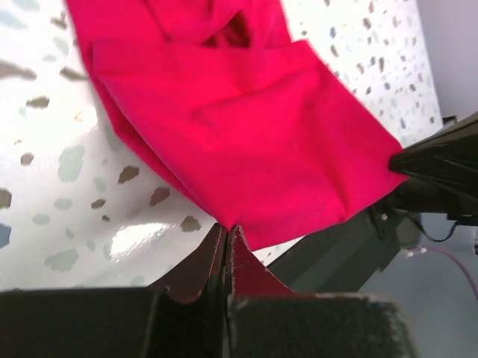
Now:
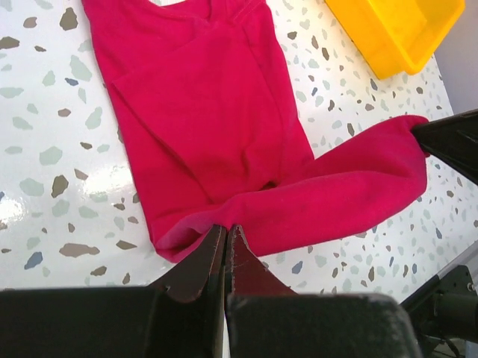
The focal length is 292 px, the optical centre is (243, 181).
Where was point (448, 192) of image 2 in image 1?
[411, 85]
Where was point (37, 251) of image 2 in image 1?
out of view
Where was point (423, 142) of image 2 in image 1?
moved
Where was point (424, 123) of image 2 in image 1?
moved
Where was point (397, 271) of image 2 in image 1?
hidden
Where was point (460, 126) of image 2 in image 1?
moved
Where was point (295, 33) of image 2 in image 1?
out of view
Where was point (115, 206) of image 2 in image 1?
[52, 21]
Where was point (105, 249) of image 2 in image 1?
[45, 75]
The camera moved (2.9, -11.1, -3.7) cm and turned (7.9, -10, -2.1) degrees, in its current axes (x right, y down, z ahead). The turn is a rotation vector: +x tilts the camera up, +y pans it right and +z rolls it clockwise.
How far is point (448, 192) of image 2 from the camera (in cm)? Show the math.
Match in image 1: (411, 85)
Lens distortion: small
Without the rotation = (411, 85) rotated by (-7.9, 10, 2.1) degrees = (482, 126)
Parallax in y = 126 - 192 = -66 px
Pixels from centre = 126 - 181 = -55 px
Depth = (focal length * move down - pixels from centre * move ahead) / parallax = (292 * (-11.1) - (-55) * (-3.7)) / (-66) = (-3241.2 - 203.5) / (-66) = -3444.7 / (-66) = 52.2 cm
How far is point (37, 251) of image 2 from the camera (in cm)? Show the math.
Match in image 1: out of view, so can't triangulate
Depth ~ 24.3 cm
